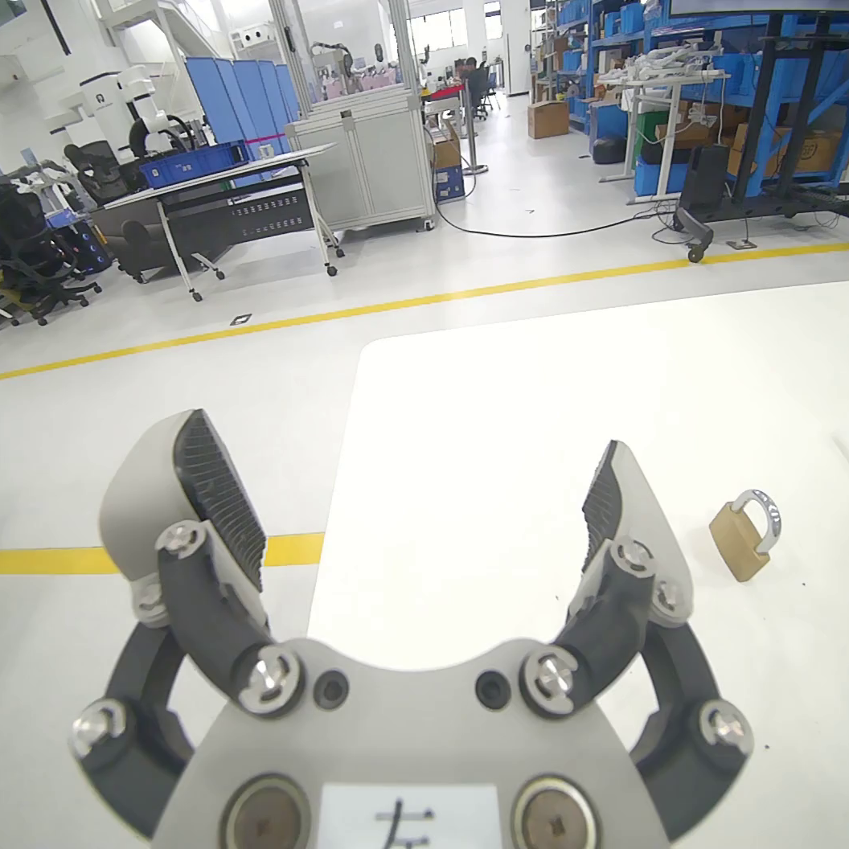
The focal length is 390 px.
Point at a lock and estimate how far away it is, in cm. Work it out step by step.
Position in the image: (748, 535)
Edges: (730, 502), (768, 562)
Size in the image = sqrt((768 - 730)^2 + (562 - 502)^2) = 71 px
True size ≈ 4.3 cm
Distance from the camera = focal length * true size / size in the image = 390 * 4.3 / 71 = 23.6 cm
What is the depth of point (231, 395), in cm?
180.1
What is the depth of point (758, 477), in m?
0.303
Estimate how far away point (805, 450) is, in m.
0.312
